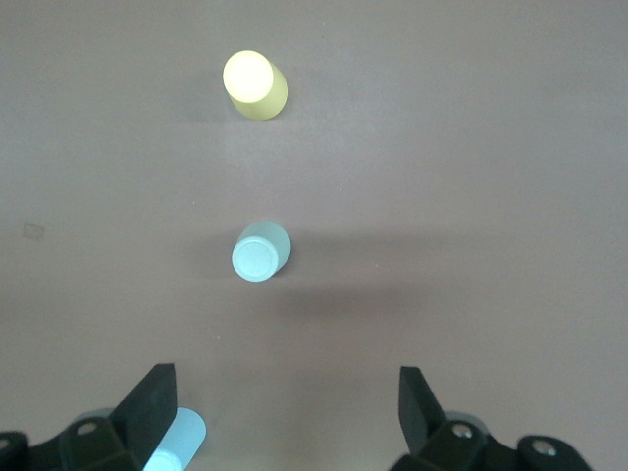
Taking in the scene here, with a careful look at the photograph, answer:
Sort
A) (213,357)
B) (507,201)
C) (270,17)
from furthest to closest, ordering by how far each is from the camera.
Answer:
1. (213,357)
2. (507,201)
3. (270,17)

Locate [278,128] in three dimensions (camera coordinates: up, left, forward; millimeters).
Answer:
(147, 52, 513)

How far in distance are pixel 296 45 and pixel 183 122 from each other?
18.2 centimetres

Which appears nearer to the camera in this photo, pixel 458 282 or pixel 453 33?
pixel 453 33

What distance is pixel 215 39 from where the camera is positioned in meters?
0.495

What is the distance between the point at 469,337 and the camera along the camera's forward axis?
0.560m

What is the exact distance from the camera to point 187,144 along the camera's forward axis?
518mm

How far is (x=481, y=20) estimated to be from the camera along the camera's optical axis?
1.597 ft

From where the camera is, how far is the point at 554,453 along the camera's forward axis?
0.305ft

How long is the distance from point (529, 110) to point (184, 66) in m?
0.464

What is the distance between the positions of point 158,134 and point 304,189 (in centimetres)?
21.3

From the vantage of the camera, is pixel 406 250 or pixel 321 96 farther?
pixel 406 250

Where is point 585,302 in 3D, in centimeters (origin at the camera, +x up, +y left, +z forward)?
(-9.6, -39.2, 54.9)

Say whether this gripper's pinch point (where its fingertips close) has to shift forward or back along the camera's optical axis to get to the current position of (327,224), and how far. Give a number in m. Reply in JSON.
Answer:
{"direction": "forward", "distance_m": 0.370}

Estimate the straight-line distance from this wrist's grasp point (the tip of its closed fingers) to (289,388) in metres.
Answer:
0.448

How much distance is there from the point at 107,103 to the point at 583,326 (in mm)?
746

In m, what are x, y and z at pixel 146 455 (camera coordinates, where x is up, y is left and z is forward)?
(-0.071, 0.055, 0.122)

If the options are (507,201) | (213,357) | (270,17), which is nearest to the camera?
(270,17)

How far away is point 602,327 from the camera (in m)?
0.554

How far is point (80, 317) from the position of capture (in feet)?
1.843

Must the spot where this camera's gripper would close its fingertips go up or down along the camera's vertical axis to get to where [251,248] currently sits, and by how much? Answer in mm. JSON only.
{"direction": "up", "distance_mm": 46}

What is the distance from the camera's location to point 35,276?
0.551 m

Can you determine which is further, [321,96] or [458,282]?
[458,282]

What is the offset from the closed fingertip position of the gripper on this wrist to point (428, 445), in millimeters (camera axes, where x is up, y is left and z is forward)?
(2, -42, -60)

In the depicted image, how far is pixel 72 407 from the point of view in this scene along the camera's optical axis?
1.926 ft

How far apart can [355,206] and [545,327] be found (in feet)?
1.095

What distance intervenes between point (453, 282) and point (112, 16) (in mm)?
586
